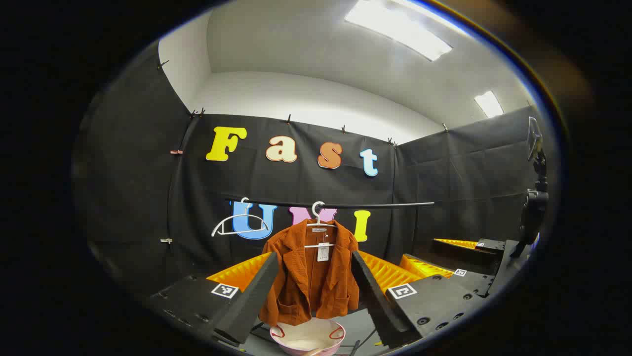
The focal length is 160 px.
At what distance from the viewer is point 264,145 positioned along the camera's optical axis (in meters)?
1.098

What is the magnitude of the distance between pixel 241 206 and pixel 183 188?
48.9 centimetres

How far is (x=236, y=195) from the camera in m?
0.959

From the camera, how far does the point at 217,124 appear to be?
1.015 meters

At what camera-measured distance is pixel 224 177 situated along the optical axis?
0.957m

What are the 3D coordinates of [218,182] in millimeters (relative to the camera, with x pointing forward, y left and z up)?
(937, 662, -18)

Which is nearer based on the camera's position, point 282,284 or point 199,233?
point 282,284

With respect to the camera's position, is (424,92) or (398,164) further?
(424,92)

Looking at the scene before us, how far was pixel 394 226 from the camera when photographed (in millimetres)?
1215

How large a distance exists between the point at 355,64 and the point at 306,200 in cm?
203.1

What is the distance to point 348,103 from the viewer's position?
183.6 centimetres

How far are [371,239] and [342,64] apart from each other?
2348 mm

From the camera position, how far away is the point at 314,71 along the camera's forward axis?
175.7 centimetres

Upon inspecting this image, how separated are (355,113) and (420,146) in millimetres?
1048

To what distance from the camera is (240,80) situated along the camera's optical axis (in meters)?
1.562

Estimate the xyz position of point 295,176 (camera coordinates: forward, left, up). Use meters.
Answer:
(1.115, 0.144, 0.029)

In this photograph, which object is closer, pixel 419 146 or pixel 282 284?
pixel 282 284
